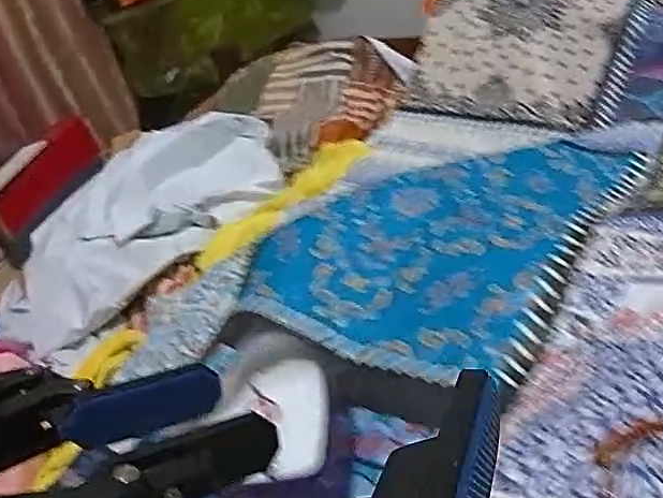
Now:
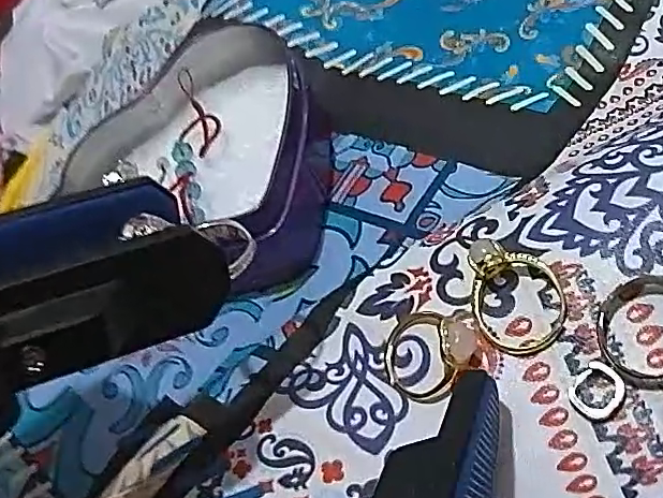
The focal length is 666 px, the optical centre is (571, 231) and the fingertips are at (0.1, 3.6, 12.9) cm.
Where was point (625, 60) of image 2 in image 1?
[546, 349]
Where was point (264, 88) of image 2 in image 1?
[303, 379]
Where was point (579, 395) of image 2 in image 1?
out of view
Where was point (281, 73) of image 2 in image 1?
[312, 367]
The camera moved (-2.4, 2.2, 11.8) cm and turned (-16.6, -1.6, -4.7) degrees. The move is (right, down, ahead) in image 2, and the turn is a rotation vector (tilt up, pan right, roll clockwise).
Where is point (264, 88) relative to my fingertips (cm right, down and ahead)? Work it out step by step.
Match in image 1: (303, 379)
Lens distortion: too large to triangulate
Depth by eye ≈ 21.7 cm
Right of the camera ≈ -11.1 cm
Down from the camera ≈ -5.1 cm
Offset = (right, down, depth) - fingertips = (-11.1, -5.1, 21.7) - (0.1, 3.6, 12.9) = (-11.2, -8.7, 8.8) cm
Between the fingers? no
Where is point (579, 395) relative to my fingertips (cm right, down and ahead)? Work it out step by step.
Match in image 1: out of view, so can't triangulate
Depth by eye ≈ 12.7 cm
Right of the camera = (x - centre x) * depth / focal length = (579 - 571) * 12.7 / 666 = 0.2 cm
Down from the camera = (y - centre y) * depth / focal length = (395 - 231) * 12.7 / 666 = 3.1 cm
Offset = (right, down, depth) - fingertips = (0.2, 3.1, 12.7) - (0.1, 3.6, 12.9) = (0.1, -0.5, -0.2) cm
Between the fingers? yes
